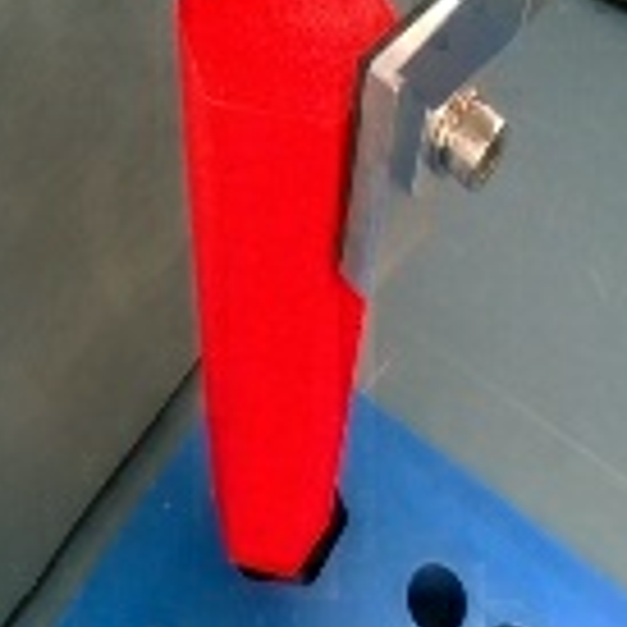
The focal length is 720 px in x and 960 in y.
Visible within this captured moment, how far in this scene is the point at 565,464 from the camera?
31.6 cm

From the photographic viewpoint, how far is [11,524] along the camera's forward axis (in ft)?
0.886

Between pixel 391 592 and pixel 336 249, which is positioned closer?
pixel 336 249

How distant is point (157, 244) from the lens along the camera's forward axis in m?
0.318

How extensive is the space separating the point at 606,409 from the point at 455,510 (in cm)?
11.7

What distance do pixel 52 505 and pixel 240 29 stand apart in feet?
0.669

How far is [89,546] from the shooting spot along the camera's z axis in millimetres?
288

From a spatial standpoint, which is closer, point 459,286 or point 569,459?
point 569,459

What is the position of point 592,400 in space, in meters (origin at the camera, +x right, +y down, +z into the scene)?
(0.124, 0.029, 0.332)

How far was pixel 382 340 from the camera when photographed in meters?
0.344

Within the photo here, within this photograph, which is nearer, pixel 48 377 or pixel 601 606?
pixel 601 606

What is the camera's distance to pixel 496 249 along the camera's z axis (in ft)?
1.229

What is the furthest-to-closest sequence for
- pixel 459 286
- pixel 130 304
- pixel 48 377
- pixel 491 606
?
pixel 459 286 > pixel 130 304 > pixel 48 377 > pixel 491 606

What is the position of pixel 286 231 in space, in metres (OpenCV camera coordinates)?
(-0.005, -0.012, 0.136)

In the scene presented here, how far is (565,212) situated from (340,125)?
297mm

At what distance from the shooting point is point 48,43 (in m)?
0.286

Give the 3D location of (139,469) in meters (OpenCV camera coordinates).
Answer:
(-0.076, 0.051, 0.306)

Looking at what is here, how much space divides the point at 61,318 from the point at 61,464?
0.147ft

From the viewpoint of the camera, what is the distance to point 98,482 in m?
0.295

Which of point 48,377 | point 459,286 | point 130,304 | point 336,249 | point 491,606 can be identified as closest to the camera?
point 336,249

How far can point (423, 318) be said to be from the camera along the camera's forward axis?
352 millimetres

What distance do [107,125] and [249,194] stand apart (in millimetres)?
193

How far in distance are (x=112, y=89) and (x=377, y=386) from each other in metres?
0.154
